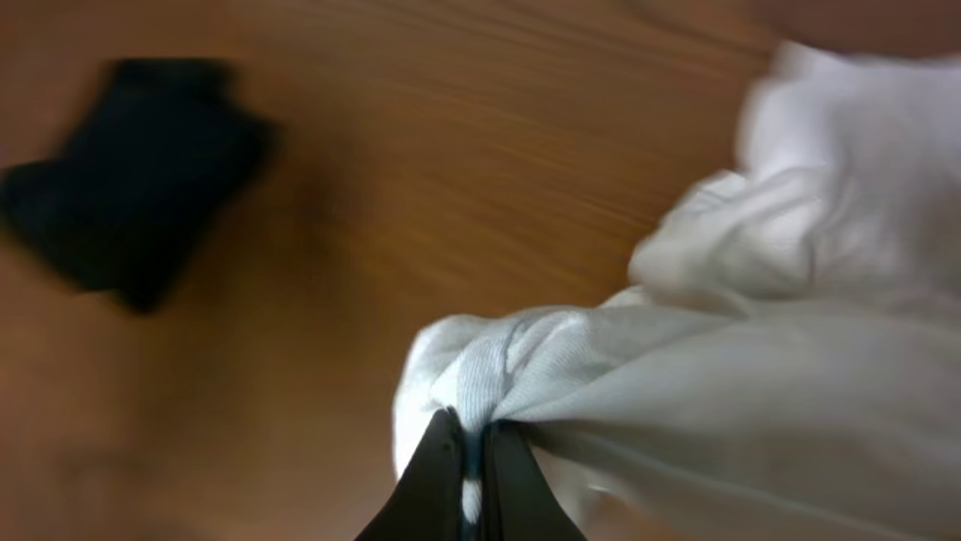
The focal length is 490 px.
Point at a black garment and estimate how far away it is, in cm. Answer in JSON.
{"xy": [108, 208], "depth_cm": 34.4}
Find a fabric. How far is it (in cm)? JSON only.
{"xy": [742, 395], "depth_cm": 19.2}
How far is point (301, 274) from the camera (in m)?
0.335
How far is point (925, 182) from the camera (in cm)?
21.0
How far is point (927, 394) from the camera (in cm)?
18.6
